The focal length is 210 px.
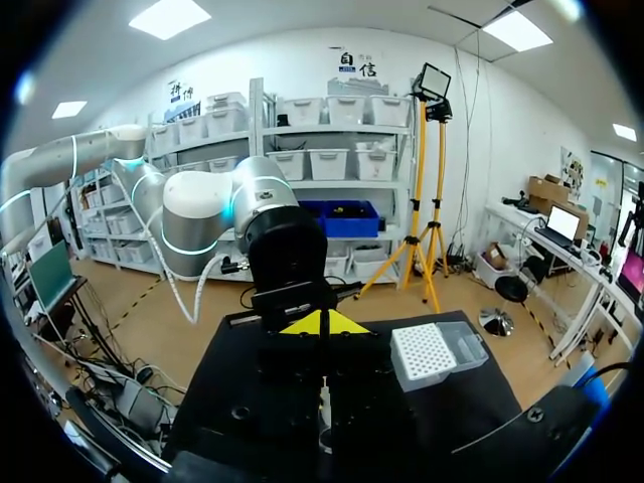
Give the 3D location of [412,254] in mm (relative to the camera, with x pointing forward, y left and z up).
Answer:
(1616, -691, -144)

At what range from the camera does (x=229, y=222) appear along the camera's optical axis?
307mm

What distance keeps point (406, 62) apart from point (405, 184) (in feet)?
4.592

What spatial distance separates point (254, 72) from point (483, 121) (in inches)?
101.06

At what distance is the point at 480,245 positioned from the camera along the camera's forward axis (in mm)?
2160

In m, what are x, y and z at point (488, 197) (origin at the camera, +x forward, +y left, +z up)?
(1.999, -1.970, 0.467)

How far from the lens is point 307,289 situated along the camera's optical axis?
0.181 meters

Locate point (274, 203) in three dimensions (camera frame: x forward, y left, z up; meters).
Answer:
(0.239, 0.060, 0.037)

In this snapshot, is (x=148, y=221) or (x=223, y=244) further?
(x=223, y=244)

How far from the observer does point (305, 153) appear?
1.538 metres

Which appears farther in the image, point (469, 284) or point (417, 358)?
point (469, 284)

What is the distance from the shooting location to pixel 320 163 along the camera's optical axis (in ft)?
4.820

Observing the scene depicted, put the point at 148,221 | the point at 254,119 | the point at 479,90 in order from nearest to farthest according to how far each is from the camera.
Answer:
1. the point at 148,221
2. the point at 254,119
3. the point at 479,90

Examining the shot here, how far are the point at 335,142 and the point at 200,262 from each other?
1772mm

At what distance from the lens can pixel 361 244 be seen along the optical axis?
2072 millimetres

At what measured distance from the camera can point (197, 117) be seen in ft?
4.429

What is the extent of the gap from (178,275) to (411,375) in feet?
1.413

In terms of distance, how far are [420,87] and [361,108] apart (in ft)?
1.529

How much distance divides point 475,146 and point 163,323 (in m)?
3.582

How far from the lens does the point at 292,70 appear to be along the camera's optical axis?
160.1 centimetres

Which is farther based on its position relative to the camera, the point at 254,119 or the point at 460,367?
the point at 254,119

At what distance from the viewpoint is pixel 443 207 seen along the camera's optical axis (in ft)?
6.789

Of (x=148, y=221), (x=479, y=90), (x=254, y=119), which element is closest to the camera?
(x=148, y=221)
